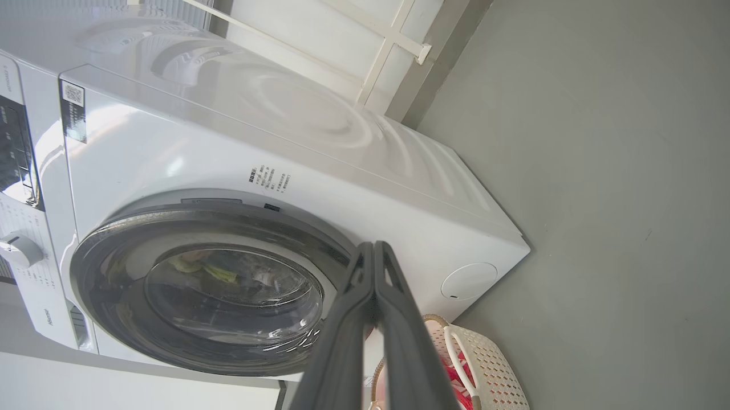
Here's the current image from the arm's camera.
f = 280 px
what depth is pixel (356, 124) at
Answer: approx. 52.9 cm
